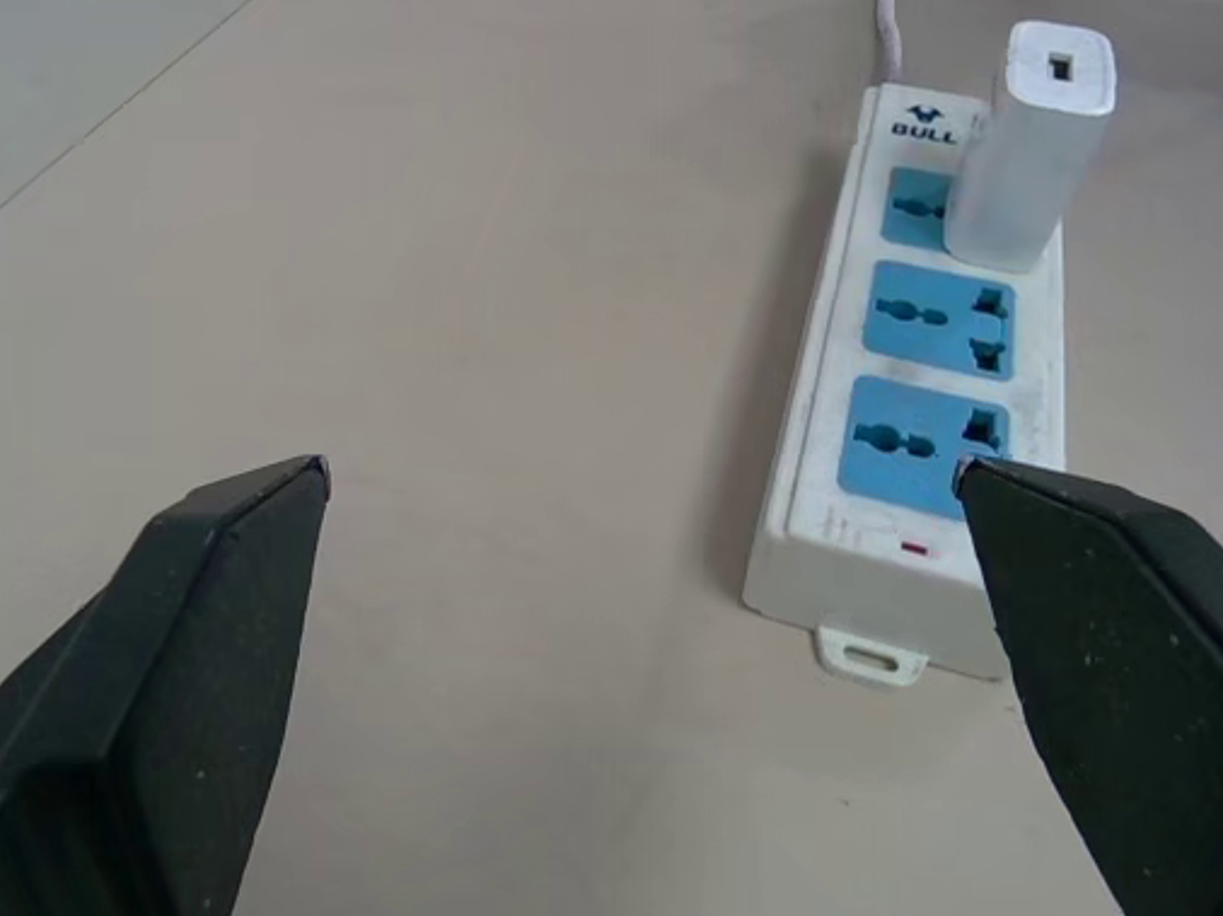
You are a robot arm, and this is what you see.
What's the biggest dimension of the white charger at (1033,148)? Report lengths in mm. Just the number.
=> 57
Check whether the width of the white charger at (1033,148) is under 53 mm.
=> yes
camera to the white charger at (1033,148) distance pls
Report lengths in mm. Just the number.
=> 211
